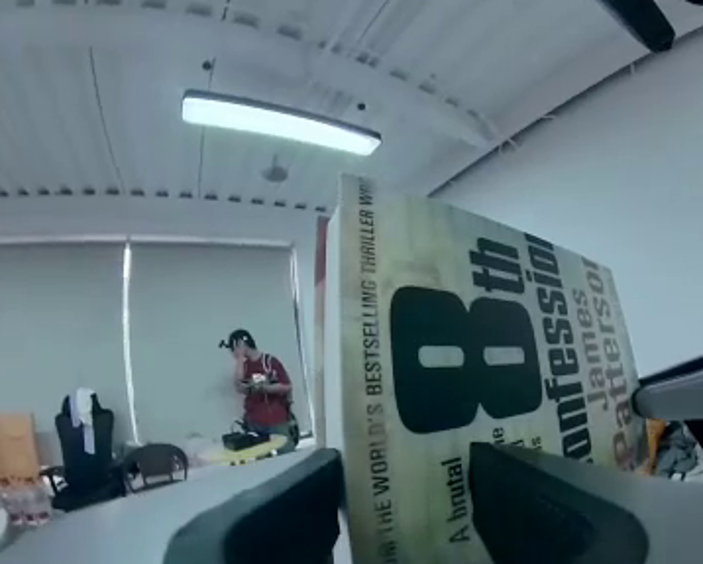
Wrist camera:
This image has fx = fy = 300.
How far from the camera would you say the spot at pixel (592, 111) is? In feet, please.
4.8 ft
Pick the farther one: the spot at pixel (605, 128) or the spot at pixel (672, 354).
the spot at pixel (605, 128)
Can you measure the spot at pixel (285, 36) to the spot at pixel (540, 81)? In feet, please.
5.6 ft
Where along the depth axis is the spot at pixel (635, 340), counting from the camera? In feet, please.
4.1 ft
The spot at pixel (605, 128) to the spot at pixel (592, 111), how far? In feet, please.
0.6 ft
